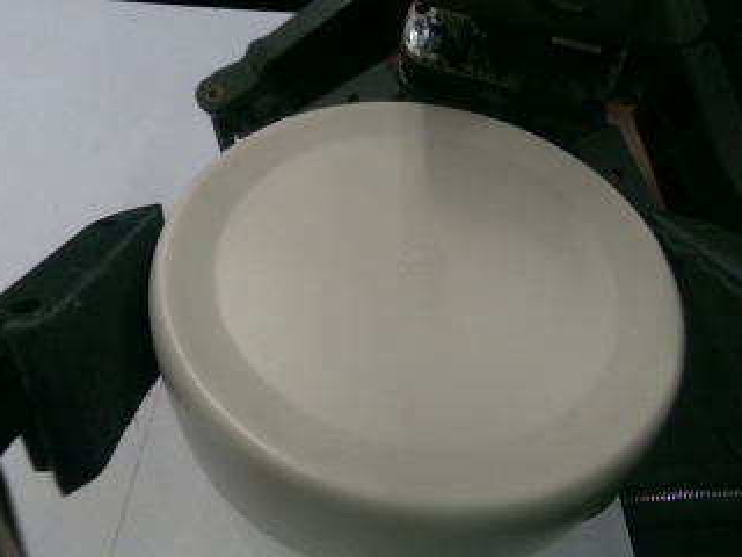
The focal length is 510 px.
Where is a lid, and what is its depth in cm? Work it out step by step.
Location: (418, 316)
Edges: (154, 306), (678, 306)
Apparent span = 678 - 154 = 524 px
True span: about 7.6 cm
Depth = focal length * true span / apparent span = 510 * 7.6 / 524 = 7.4 cm
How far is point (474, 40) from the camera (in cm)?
11.0
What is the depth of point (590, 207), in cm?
8.5
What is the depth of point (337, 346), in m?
0.07
